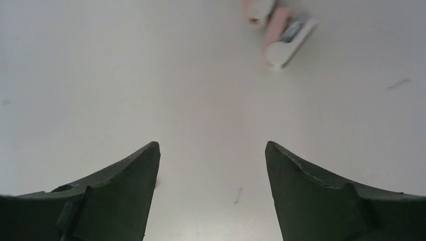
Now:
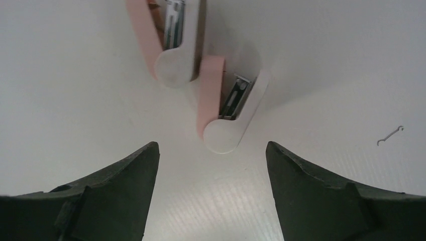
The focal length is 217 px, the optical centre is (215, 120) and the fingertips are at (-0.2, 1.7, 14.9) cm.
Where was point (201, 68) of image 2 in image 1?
[273, 14]
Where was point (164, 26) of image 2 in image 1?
out of view
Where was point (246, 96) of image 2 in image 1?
[298, 33]
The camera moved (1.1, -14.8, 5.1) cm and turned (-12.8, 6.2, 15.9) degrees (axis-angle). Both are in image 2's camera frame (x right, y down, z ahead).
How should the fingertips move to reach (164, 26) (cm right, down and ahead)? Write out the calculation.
Same point in image 1: out of view, so can't triangulate
Estimated depth ≈ 14.8 cm
Right of the camera = (x - centre x) * depth / focal length = (164 - 215) * 14.8 / 217 = -3.5 cm
Down from the camera = (y - centre y) * depth / focal length = (26 - 120) * 14.8 / 217 = -6.4 cm
From the fingertips = (right, down, depth) - fingertips = (-3.5, -6.4, 14.8) - (-0.2, 1.7, 14.9) = (-3.3, -8.1, -0.1) cm
Is that point where the fingertips would close? no
